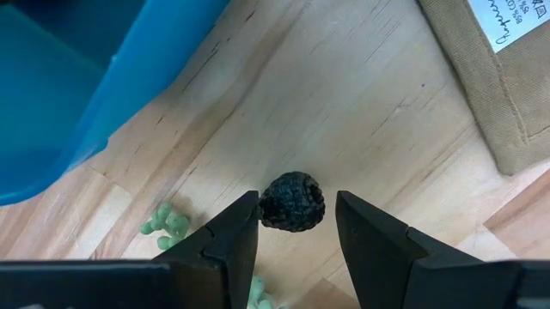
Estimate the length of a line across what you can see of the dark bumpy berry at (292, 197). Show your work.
True size: about 2.3 cm
Endpoints: (292, 172), (292, 231)
Apparent size = 231 - 172 = 59 px
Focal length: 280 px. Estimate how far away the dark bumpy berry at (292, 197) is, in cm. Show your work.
Distance from the camera = focal length * true size / apparent size = 280 * 2.3 / 59 = 10.9 cm
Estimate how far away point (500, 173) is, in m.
0.122
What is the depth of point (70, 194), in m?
0.119
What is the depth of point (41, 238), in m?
0.126
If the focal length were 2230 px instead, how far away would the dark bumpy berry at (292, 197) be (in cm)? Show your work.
Distance from the camera = focal length * true size / apparent size = 2230 * 2.3 / 59 = 86.9 cm
